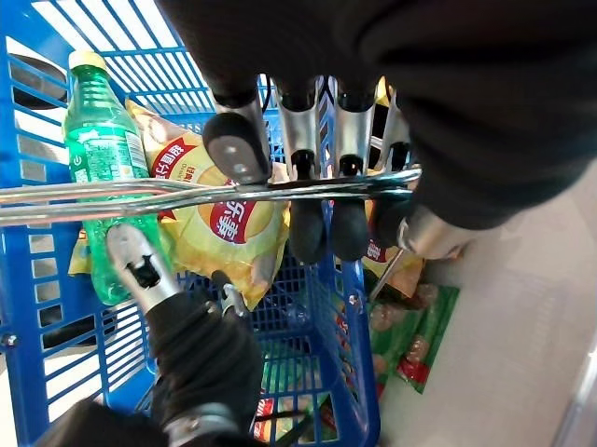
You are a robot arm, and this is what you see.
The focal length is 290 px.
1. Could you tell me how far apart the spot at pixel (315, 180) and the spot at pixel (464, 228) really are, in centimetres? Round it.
6 cm
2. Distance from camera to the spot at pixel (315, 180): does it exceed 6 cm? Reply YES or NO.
YES
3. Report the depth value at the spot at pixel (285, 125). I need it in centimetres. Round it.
11 cm
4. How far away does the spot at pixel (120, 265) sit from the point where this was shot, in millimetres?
194 mm
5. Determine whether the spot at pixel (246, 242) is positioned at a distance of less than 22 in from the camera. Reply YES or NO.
YES
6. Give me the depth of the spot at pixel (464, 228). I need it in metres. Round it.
0.08 m
